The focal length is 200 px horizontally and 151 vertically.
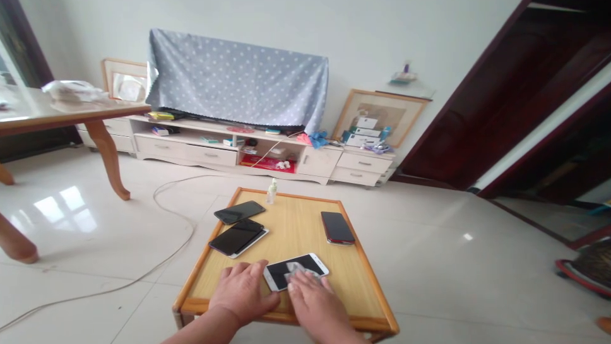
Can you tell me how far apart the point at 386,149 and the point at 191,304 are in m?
1.91

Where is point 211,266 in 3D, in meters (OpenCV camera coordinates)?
(-0.214, 0.287, 0.414)

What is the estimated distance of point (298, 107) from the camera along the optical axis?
173.8 centimetres

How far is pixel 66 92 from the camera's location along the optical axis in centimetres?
72.6

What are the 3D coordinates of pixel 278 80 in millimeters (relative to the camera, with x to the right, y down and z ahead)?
(-227, -939, 1633)

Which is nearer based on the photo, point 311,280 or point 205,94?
point 311,280

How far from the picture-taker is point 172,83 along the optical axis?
5.158 feet

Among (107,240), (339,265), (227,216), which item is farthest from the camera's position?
(107,240)

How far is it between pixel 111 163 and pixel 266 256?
46.16 inches

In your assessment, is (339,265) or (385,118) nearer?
(339,265)

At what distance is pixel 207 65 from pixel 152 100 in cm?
64.4

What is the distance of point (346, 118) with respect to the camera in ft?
6.72

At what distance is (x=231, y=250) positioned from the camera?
0.46 m

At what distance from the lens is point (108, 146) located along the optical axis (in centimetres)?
94.3

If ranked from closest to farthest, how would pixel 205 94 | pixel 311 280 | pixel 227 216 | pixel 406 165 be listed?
pixel 311 280 < pixel 227 216 < pixel 205 94 < pixel 406 165

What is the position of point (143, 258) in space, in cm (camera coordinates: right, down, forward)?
(-76.6, 54.6, 81.3)

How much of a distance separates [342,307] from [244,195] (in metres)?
0.54

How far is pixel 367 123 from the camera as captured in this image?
6.375 feet

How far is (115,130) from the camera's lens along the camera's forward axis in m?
1.61

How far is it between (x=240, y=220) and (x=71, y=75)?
266.0 centimetres

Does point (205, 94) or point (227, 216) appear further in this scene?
point (205, 94)

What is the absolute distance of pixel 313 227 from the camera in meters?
0.65

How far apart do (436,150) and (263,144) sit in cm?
176.1
